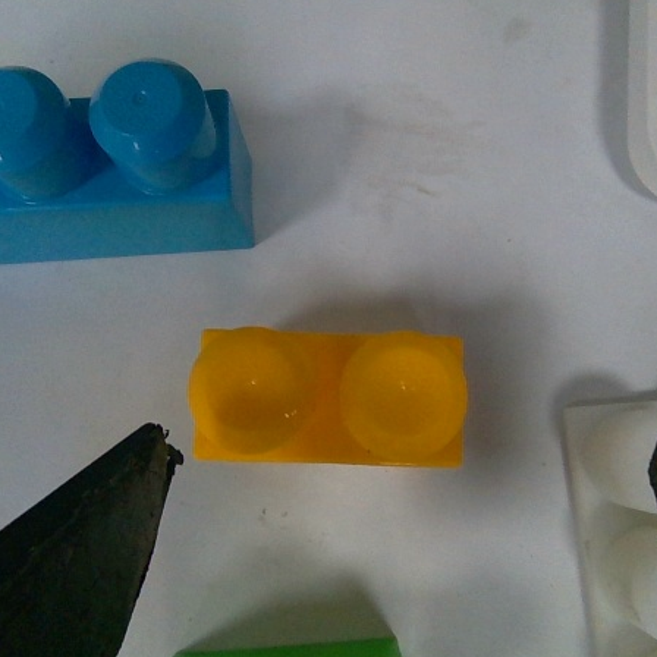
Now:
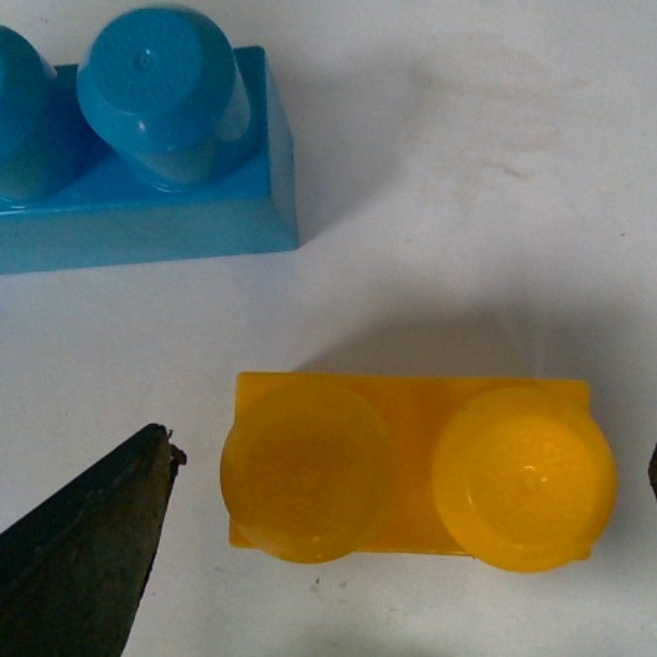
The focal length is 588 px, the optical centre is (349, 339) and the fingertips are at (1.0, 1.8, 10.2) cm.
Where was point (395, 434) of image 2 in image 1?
[317, 369]
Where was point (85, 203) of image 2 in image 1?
[87, 202]
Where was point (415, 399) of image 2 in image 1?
[335, 348]
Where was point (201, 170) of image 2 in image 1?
[178, 179]
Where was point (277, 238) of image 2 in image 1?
[238, 236]
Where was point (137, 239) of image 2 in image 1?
[125, 234]
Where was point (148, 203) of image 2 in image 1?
[137, 203]
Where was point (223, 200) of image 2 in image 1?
[194, 202]
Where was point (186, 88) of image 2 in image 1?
[169, 119]
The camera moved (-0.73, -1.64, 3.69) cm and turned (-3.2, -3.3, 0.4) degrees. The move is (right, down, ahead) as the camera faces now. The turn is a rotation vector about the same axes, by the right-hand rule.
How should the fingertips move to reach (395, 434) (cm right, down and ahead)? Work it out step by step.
Same point in image 1: (317, 369)
Lens distortion: small
Without the rotation = (317, 369) rotated by (3.2, 3.3, -0.4) degrees = (351, 336)
Shift in y = 336 - 434 = -98 px
Pixels from centre = 336 - 339 = -3 px
Depth = (focal length * move down - pixels from centre * move ahead) / shift = (588 * (-1.64) - (-3) * 3.69) / (-98) = (-964.32 - (-11.07)) / (-98) = -953.25 / (-98) = 9.7 cm
Right of the camera = (x - centre x) * depth / focal length = (395 - 349) * 9.7 / 588 = 0.8 cm
Down from the camera = (y - centre y) * depth / focal length = (434 - 339) * 9.7 / 588 = 1.6 cm
Offset = (right, down, depth) - fingertips = (0.8, 1.6, 9.7) - (1.0, 1.8, 10.2) = (-0.2, -0.2, -0.5) cm
Is that point where the fingertips would close? yes
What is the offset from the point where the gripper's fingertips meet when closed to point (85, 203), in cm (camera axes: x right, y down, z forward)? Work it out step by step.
Same point in image 1: (87, 202)
Lens distortion: small
Without the rotation = (87, 202) rotated by (3.2, 3.3, -0.4) degrees = (122, 172)
Shift in x = 122 - 85 = 37 px
Pixels from centre = 122 - 349 = -227 px
Depth = (focal length * move right - pixels from centre * move ahead) / shift = (588 * (-0.73) - (-227) * 3.69) / 37 = (-429.24 - (-837.63)) / 37 = 408.39 / 37 = 11.0 cm
Right of the camera = (x - centre x) * depth / focal length = (85 - 349) * 11.0 / 588 = -4.9 cm
Down from the camera = (y - centre y) * depth / focal length = (203 - 339) * 11.0 / 588 = -2.5 cm
Offset = (right, down, depth) - fingertips = (-4.9, -2.5, 11.0) - (1.0, 1.8, 10.2) = (-5.9, -4.3, 0.8) cm
Is that point where the fingertips would close? no
